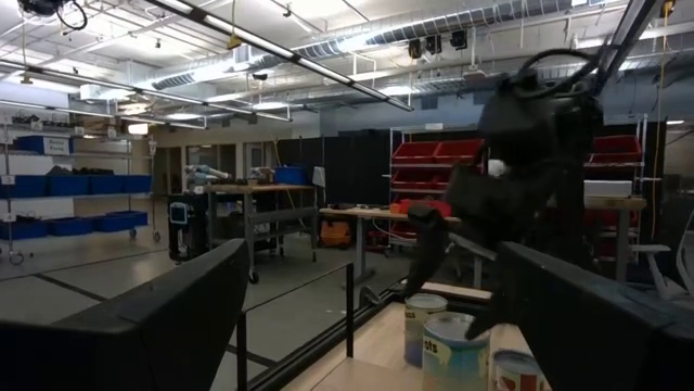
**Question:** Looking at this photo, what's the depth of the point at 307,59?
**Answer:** 398.4 cm

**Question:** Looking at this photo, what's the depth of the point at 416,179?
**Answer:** 381.4 cm

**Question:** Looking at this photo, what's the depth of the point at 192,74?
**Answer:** 463.0 cm

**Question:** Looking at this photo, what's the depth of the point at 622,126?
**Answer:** 354.4 cm

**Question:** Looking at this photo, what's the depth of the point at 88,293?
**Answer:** 300.1 cm

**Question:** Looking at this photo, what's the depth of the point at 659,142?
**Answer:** 338.7 cm

